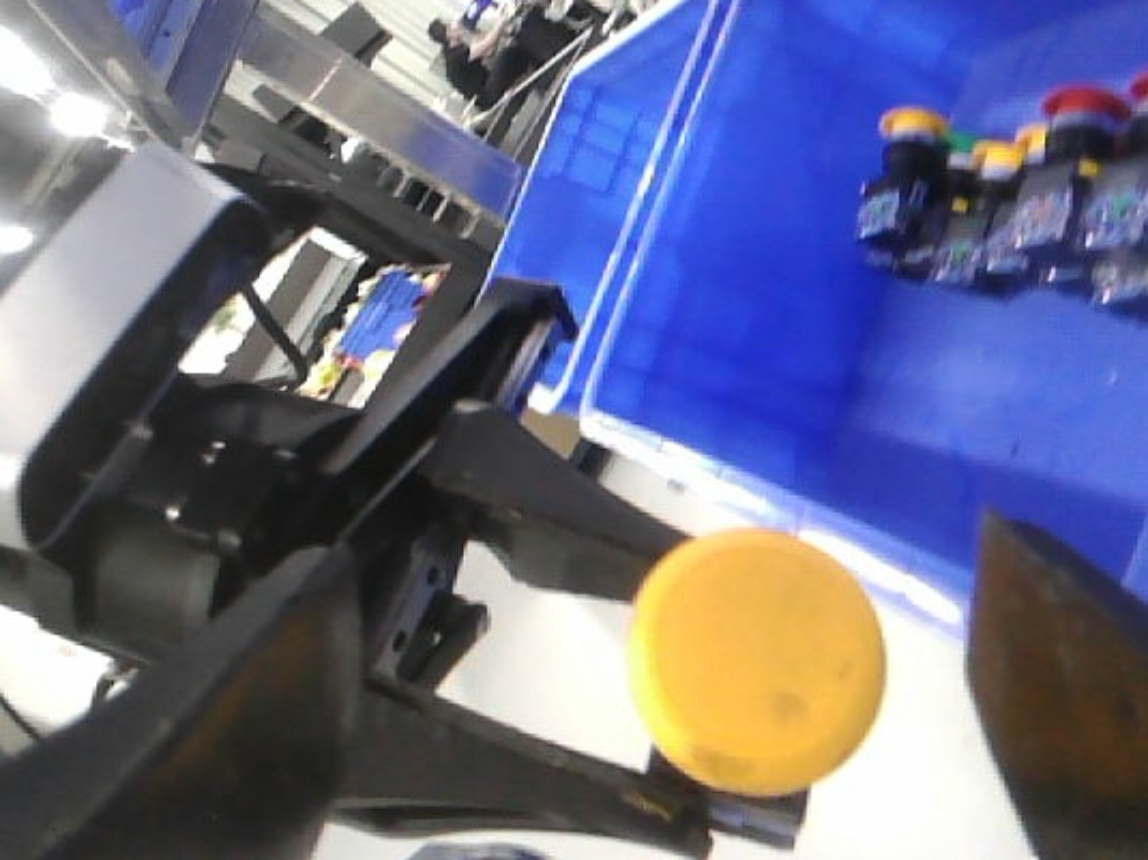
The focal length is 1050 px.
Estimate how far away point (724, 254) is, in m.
0.62
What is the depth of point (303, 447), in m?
0.21
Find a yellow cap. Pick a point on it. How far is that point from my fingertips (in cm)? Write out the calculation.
Where the fingertips would meet: pixel (670, 613), depth: about 11.7 cm
Yellow cap: pixel (758, 642), depth: about 15.7 cm
Forward = object depth - fingertip depth = 15.7 - 11.7 = 4.0 cm
Right of the fingertips: about 1.4 cm
Down from the fingertips: about 1.5 cm
Total distance = sqrt(forward^2 + right^2 + down^2) = sqrt(4.0^2 + 1.4^2 + 1.5^2) = 4.5 cm
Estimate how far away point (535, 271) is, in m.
1.06
